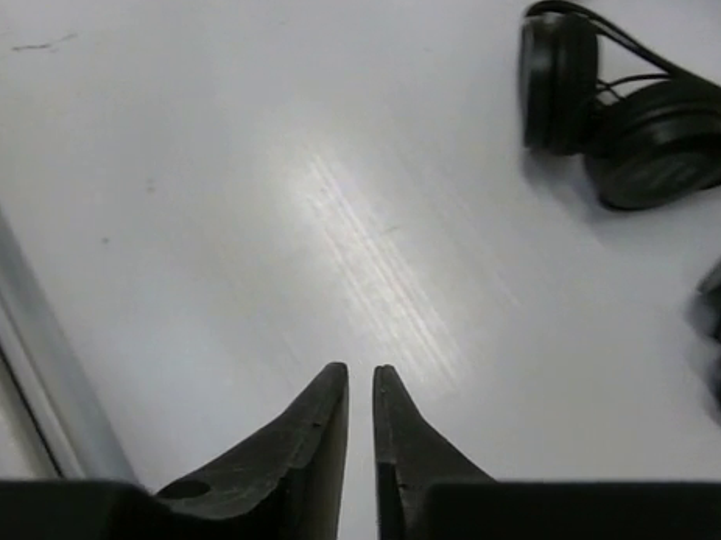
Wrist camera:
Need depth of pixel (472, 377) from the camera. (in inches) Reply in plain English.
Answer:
Seen from the camera, pixel (472, 377) lies at a depth of 12.2 inches.
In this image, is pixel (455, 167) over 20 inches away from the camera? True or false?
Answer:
False.
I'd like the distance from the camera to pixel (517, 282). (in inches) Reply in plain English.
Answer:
The camera sees pixel (517, 282) at a depth of 12.6 inches.
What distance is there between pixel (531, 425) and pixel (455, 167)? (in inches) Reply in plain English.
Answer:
Measured point to point, pixel (531, 425) and pixel (455, 167) are 5.7 inches apart.
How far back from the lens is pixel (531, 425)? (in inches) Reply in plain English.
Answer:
The distance from the camera to pixel (531, 425) is 11.9 inches.
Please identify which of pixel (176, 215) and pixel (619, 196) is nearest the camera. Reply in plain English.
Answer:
In this photo, of pixel (176, 215) and pixel (619, 196), the one closer to the camera is pixel (619, 196).
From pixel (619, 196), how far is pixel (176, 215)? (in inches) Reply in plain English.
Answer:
Pixel (619, 196) and pixel (176, 215) are 9.4 inches apart.
